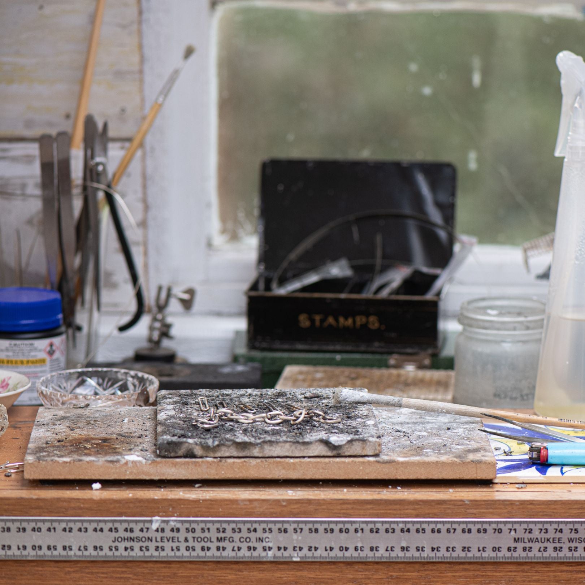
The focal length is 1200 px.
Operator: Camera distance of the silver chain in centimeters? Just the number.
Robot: 75.9
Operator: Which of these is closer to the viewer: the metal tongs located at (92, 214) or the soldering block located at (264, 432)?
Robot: soldering block
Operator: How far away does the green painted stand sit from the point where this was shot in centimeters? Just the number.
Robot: 108.8
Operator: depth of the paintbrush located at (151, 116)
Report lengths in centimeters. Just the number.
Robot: 105.7
